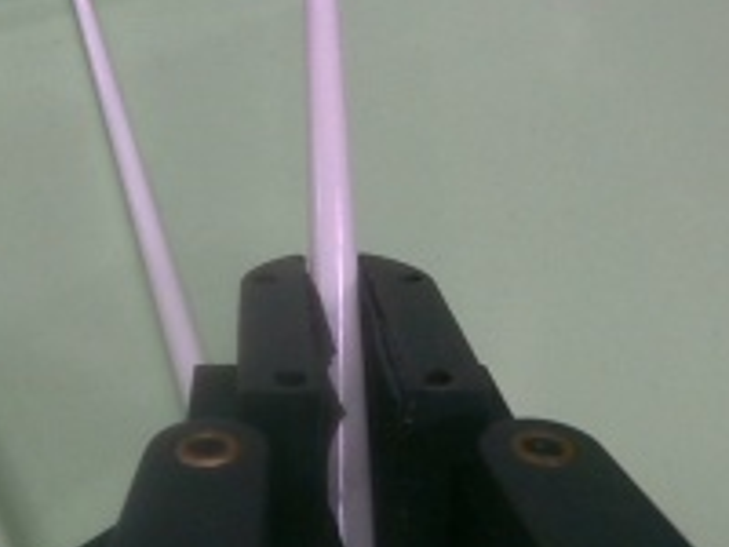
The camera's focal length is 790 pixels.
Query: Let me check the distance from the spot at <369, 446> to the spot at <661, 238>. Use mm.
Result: around 148 mm
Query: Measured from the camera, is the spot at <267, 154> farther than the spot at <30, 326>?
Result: yes
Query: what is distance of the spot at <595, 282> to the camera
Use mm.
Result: around 199 mm
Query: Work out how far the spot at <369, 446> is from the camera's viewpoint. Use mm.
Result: around 89 mm
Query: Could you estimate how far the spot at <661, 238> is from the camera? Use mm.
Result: around 214 mm
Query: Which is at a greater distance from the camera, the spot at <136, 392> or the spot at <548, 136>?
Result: the spot at <548, 136>
